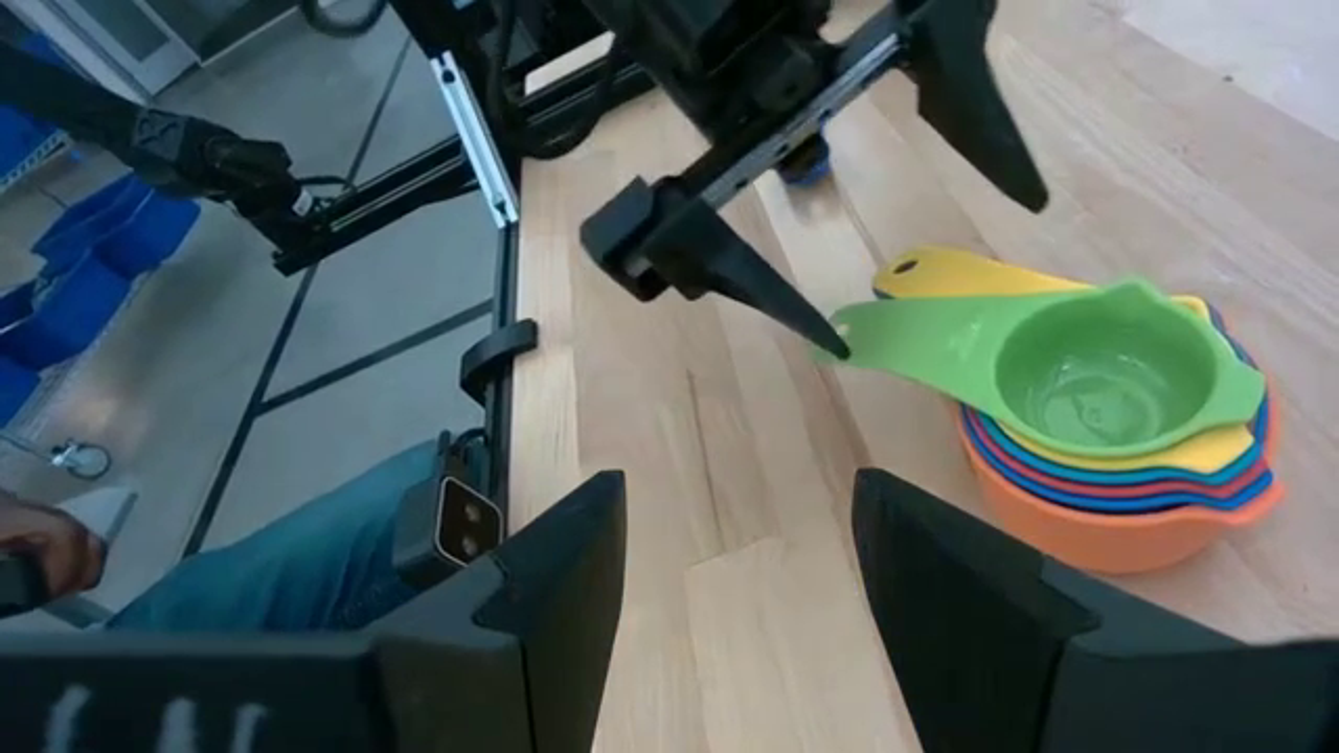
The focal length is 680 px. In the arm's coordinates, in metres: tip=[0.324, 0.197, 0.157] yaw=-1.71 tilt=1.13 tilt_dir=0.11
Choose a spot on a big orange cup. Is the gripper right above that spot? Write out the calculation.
Big orange cup: pixel (1118, 544)
Spot straight below the gripper: (939, 733)
Gap right in the picture ≈ 0.067 m
Gap up in the picture ≈ 0.038 m
Picture right, in the arm's axes = (cos(yaw), sin(yaw)) = (cos(-1.71), sin(-1.71)) = (-0.139, -0.990)
Picture up, in the arm's axes = (-sin(yaw), cos(yaw)) = (0.990, -0.139)
Move = gap right × picture right + gap up × picture up = 0.067 × (-0.139, -0.990) + 0.038 × (0.990, -0.139) = (0.028, -0.072) m
Target = tip + move = (0.324, 0.197) + (0.028, -0.072) = (0.352, 0.125) m
Length of the move = √(0.028² + (-0.072)²) = 0.077 m
Lined up (within 0.02 m)? 0.077 ≥ 0.02, so no
